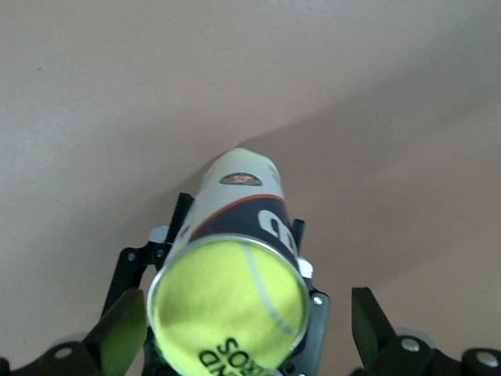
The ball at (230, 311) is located 18 mm from the end effector's fingertips.
